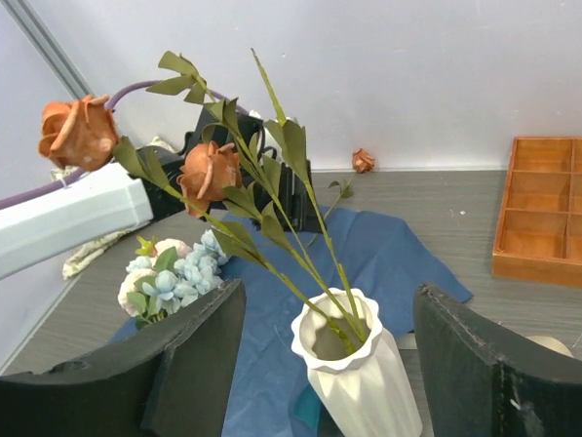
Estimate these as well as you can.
How much farther forward along the gripper's axis is the blue paper seen at (271,419) than the fingertips in cm? Return JSON.
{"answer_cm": 8.2}
Robot, how far are your fingertips from the vase in cm? Return JSON.
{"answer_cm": 19.2}
left/right distance from the fingertips to the blue paper seen at (271,419)
Measure in cm. Return JSON. Count right as positive.
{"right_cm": -7.5}
